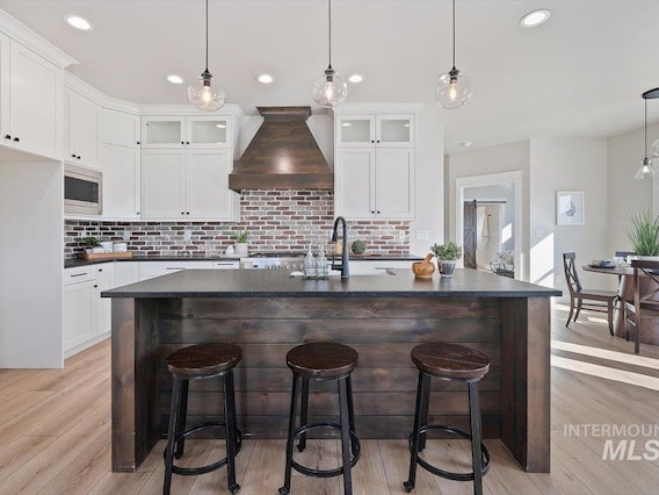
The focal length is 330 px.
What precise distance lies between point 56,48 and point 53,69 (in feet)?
0.59

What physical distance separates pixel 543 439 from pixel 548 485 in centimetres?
19

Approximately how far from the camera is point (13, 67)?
103 inches

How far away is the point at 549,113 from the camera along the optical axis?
436cm

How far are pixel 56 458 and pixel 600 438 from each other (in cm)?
306

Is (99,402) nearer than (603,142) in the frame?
Yes

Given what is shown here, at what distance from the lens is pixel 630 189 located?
16.9 ft

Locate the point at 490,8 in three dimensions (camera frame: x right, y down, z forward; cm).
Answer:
(113, -167, 231)

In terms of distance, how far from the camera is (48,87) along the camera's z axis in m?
2.90

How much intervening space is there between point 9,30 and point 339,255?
3465 mm

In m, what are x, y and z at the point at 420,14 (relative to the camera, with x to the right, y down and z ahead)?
(0.66, -1.68, 2.40)

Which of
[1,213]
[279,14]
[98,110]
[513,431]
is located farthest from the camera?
[98,110]

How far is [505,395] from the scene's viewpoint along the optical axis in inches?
73.0

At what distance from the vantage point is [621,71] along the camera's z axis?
127 inches

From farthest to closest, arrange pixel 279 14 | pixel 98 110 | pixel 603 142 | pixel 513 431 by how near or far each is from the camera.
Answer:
pixel 603 142 > pixel 98 110 > pixel 279 14 > pixel 513 431

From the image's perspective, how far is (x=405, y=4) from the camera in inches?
90.4

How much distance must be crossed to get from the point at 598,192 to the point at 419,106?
384cm

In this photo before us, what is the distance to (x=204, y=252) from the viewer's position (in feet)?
14.6

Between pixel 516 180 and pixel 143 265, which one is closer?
pixel 143 265

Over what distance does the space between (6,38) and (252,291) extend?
9.38 ft

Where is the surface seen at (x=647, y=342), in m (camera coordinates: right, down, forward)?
(3.40, 1.01, 3.50)

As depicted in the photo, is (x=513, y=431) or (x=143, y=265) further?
(x=143, y=265)

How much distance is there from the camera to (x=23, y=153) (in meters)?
2.76
